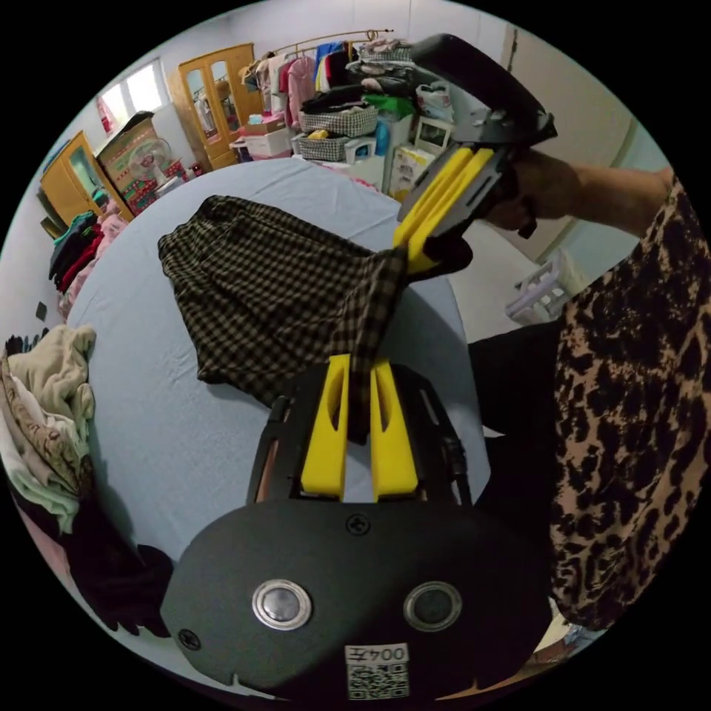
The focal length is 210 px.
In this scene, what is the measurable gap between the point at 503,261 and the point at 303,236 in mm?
2113

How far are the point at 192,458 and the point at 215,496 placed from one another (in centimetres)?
7.1

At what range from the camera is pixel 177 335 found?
31.1 centimetres

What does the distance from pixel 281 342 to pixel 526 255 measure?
8.661 ft

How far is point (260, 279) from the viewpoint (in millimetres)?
332

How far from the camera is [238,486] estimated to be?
0.247 metres

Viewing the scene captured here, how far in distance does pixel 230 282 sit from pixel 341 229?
242mm

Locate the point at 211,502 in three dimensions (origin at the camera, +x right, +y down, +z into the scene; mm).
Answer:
(-229, 219, 236)

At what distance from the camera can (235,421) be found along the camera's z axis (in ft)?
0.903

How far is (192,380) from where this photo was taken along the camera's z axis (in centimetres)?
28.9

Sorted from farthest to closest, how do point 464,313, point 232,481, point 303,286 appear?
point 464,313, point 303,286, point 232,481

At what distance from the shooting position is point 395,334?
1.036 feet

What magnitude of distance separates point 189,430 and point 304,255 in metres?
0.361

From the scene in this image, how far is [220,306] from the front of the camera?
31.4 cm

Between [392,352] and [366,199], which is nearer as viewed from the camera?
[392,352]

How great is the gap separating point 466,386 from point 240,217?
1.745 ft

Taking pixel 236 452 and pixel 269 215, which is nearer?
pixel 236 452

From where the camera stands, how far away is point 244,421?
0.906ft

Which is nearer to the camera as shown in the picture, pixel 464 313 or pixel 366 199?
pixel 366 199

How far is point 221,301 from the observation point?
314 mm

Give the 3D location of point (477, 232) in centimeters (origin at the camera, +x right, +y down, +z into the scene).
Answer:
(122.3, -132.6, 169.1)

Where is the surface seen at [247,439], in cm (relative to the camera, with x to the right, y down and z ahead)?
(-16.0, 11.1, 26.9)

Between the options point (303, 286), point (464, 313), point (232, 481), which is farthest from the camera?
point (464, 313)
